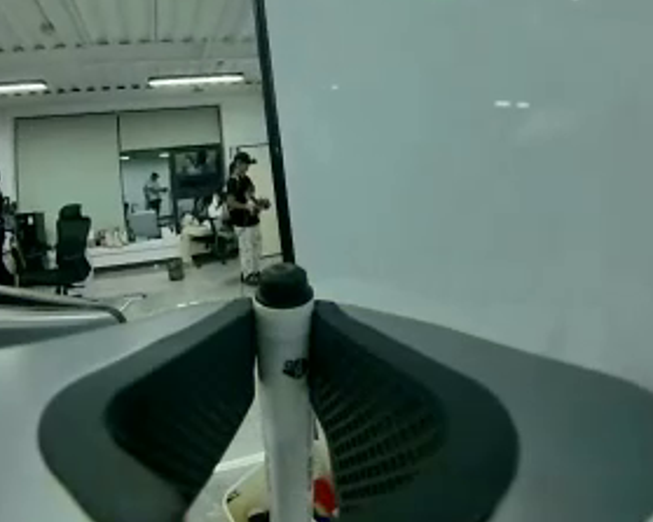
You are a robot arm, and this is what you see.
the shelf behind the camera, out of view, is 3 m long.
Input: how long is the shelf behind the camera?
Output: 3 m
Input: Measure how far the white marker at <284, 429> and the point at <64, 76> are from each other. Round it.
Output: About 4.3 m
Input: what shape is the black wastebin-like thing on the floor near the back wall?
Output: it looks roughly cylindrical.
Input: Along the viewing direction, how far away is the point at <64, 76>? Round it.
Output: About 2.8 m
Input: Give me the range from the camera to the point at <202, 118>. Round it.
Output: About 3.8 m
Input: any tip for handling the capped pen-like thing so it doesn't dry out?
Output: keep the cap pressed on tight
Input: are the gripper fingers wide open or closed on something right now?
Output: they're closed around the thing between them.
